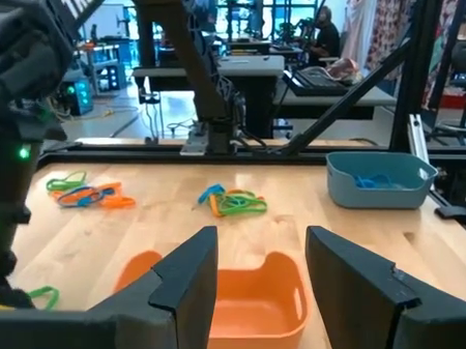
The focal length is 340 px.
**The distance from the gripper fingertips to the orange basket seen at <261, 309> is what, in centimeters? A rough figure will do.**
About 24 centimeters

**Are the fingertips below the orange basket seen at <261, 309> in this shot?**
No

